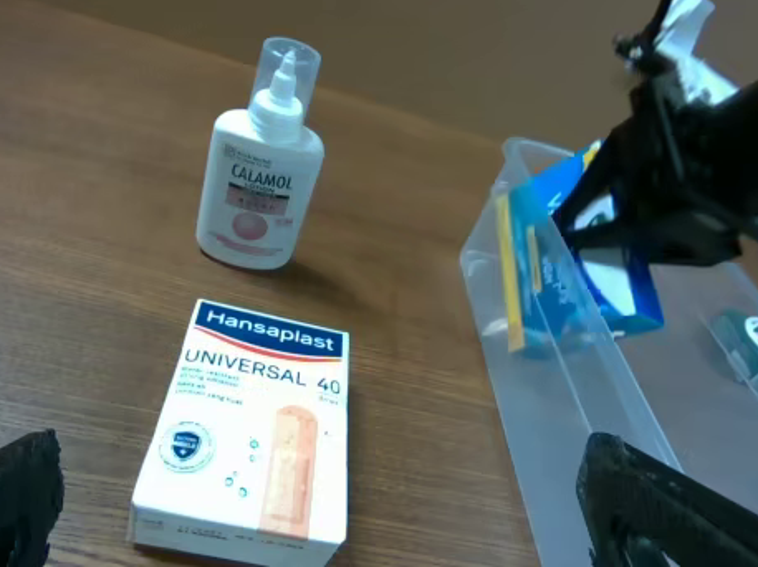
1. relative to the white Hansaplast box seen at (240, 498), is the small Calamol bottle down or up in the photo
up
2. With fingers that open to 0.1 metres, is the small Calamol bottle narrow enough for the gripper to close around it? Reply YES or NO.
YES
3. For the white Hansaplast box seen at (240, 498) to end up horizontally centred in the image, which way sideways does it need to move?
right
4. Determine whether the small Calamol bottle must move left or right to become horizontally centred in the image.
right
